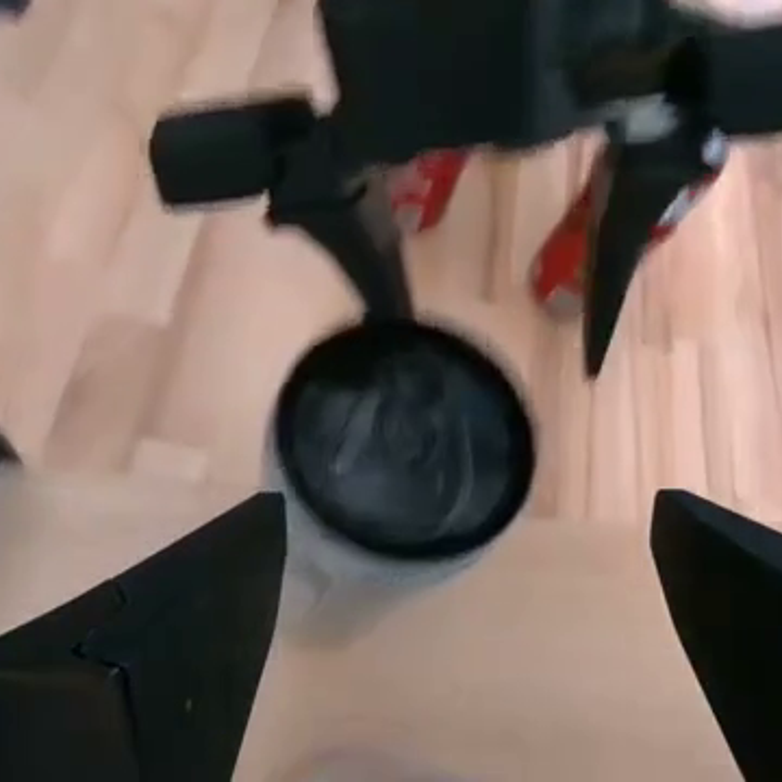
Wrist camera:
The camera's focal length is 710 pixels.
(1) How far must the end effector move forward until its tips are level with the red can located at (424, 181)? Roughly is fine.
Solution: 40 cm
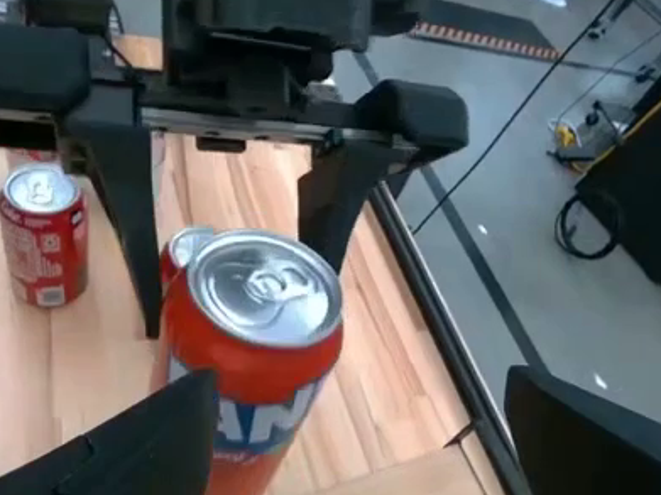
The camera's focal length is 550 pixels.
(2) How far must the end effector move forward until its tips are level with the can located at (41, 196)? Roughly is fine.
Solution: 32 cm
